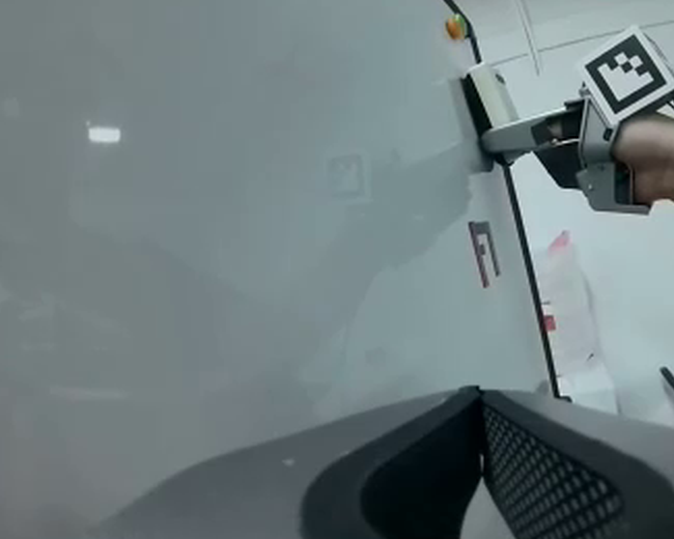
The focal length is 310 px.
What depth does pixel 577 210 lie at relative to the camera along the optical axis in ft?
2.95

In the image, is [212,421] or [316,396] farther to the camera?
[316,396]

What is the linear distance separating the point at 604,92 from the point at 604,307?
1.07m

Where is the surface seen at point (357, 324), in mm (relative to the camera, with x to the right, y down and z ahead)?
(8, 24, 138)

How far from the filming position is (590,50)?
794 millimetres

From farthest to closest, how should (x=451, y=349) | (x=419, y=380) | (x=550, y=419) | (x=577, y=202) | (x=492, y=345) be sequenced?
(x=577, y=202) > (x=492, y=345) > (x=451, y=349) > (x=419, y=380) > (x=550, y=419)

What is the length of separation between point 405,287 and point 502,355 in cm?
14.3

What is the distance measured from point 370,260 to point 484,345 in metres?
0.13

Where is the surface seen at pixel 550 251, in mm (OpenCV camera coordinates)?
(693, -49, 869)

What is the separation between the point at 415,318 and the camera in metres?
0.17

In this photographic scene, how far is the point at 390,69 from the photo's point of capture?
0.19 metres

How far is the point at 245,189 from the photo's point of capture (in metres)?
0.11

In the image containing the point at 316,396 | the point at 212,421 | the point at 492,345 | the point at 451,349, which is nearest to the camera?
the point at 212,421

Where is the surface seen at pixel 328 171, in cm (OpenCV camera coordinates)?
(-0.5, -4.3, 14.0)

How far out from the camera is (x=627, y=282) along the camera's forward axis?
80.4 cm

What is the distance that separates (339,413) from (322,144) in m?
0.11

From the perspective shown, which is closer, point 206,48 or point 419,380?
point 206,48

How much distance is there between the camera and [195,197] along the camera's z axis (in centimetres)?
10.1

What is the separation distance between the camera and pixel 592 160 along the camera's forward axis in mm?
200

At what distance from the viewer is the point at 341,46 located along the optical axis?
0.15 metres

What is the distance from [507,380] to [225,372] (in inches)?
9.19

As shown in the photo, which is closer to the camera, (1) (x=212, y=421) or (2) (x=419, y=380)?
(1) (x=212, y=421)

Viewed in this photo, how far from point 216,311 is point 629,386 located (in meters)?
1.40
